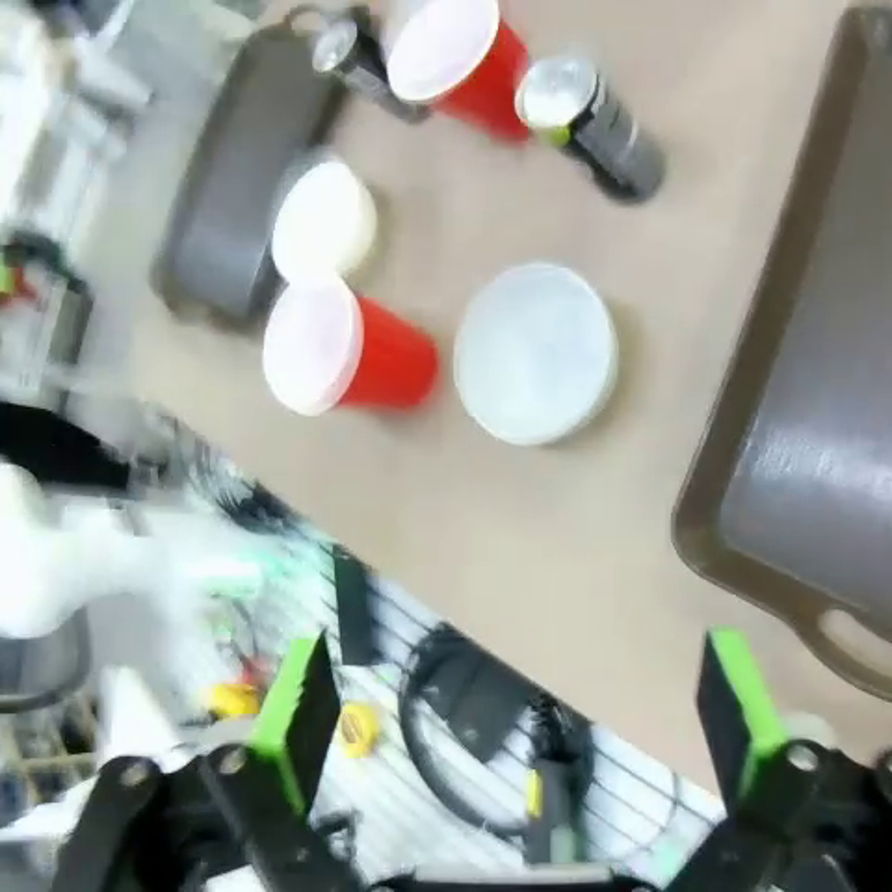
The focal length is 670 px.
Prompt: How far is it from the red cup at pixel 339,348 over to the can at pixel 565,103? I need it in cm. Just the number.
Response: 21.7

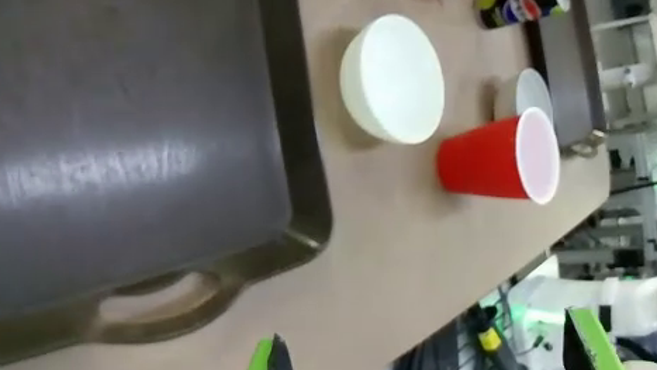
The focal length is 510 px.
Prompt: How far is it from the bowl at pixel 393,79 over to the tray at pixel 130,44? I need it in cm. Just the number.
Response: 22.4

